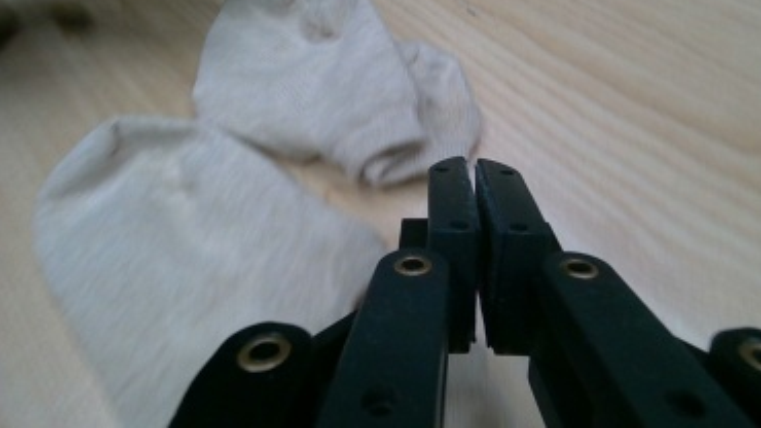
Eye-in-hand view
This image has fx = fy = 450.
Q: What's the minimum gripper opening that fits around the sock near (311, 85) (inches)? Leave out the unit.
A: 2.4
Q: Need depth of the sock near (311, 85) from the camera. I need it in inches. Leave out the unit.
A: 6.7
